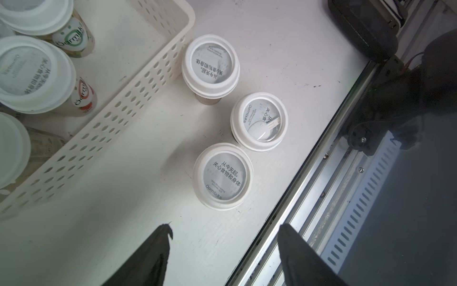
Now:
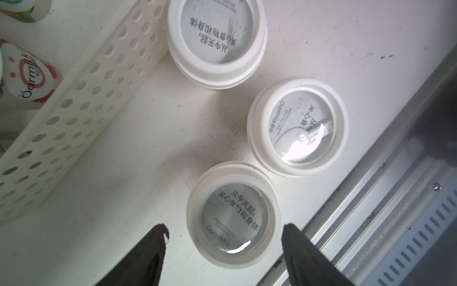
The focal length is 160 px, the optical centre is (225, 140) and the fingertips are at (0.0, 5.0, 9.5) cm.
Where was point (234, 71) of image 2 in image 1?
[222, 87]
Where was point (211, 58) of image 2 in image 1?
[208, 80]
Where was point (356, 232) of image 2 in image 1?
[314, 208]
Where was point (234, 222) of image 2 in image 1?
[224, 182]
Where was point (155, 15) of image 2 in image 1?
[173, 57]
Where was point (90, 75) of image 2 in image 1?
[134, 88]
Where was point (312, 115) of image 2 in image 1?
[268, 114]
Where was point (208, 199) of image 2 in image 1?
[206, 167]
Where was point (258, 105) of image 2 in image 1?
[236, 107]
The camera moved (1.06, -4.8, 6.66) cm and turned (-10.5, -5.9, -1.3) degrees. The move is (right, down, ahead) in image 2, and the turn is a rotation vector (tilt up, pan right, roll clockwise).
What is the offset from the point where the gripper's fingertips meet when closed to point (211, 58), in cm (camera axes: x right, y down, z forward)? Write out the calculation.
Same point in image 1: (208, 80)
Lens distortion: small
With the camera's turn undone = (208, 80) rotated by (10.5, 5.9, 1.3) degrees = (226, 44)
Parallax in x = 226 - 211 = 15 px
Pixels from centre = 226 - 225 = 1 px
Depth = (focal length * move right - pixels from centre * move ahead) / parallax = (160 * 1.06 - 1 * 6.66) / 15 = (169.6 - 6.66) / 15 = 162.94 / 15 = 10.9 cm
Right of the camera ~ -0.9 cm
Down from the camera ~ -5.3 cm
Offset = (right, down, depth) - fingertips = (-0.9, -5.3, 10.9) - (0.0, 5.0, 9.5) = (-0.9, -10.3, 1.4) cm
Between the fingers? no
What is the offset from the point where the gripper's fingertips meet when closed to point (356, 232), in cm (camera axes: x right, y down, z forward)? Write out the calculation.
Same point in image 1: (314, 208)
Lens distortion: small
With the camera's turn undone = (314, 208) rotated by (10.5, 5.9, 1.3) degrees = (329, 181)
Parallax in y = 181 - 232 = -51 px
Pixels from centre = 181 - 140 = 41 px
Depth = (focal length * move down - pixels from centre * move ahead) / parallax = (160 * (-4.8) - 41 * 6.66) / (-51) = (-768 - 273.06) / (-51) = -1041.06 / (-51) = 20.4 cm
Right of the camera ~ 16.8 cm
Down from the camera ~ 11.0 cm
Offset = (right, down, depth) - fingertips = (16.8, 11.0, 20.4) - (0.0, 5.0, 9.5) = (16.8, 6.0, 10.9) cm
Between the fingers? no
